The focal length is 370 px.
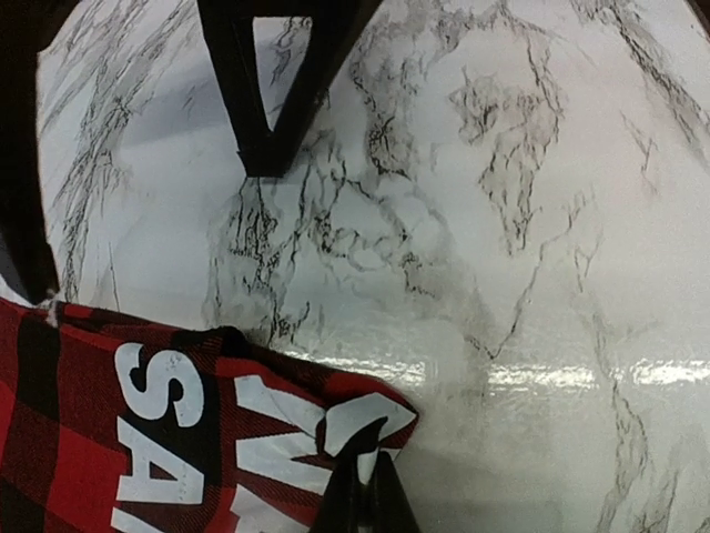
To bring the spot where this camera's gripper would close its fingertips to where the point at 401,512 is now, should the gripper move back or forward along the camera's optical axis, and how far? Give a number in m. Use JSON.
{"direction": "back", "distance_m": 0.030}

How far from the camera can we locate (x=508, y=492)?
0.092 m

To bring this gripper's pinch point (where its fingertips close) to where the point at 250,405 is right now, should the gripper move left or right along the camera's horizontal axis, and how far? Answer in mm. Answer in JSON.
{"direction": "left", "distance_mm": 34}

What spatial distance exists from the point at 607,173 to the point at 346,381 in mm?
109

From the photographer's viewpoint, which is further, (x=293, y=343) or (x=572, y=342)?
(x=293, y=343)

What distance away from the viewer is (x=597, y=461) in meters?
0.087

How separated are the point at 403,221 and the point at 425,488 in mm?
83

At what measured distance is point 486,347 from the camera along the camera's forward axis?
0.341ft

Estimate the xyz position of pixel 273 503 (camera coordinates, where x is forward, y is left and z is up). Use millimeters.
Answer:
(97, 27, -70)

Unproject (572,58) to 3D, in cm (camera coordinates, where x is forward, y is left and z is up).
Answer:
(11.7, -8.5, 8.7)

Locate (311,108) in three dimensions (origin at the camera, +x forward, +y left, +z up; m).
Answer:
(0.111, 0.016, 0.053)

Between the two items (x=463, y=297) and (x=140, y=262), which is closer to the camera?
(x=463, y=297)

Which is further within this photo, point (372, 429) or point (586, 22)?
point (586, 22)

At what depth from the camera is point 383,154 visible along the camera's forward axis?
0.414 ft

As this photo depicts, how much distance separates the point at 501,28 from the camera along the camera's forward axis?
5.03 inches

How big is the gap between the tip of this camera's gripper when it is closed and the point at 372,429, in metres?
0.012

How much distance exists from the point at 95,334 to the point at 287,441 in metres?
0.087

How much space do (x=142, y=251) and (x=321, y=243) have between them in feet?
0.280

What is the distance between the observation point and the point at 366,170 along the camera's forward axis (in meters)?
0.126

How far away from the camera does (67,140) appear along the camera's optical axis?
0.191 m

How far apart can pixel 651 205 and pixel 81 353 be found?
21.8 cm

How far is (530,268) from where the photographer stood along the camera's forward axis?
0.347 ft

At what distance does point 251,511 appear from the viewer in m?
0.099

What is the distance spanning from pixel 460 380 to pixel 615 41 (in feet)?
0.506

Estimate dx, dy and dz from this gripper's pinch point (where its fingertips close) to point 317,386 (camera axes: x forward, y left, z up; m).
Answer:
(0.013, 0.014, 0.020)
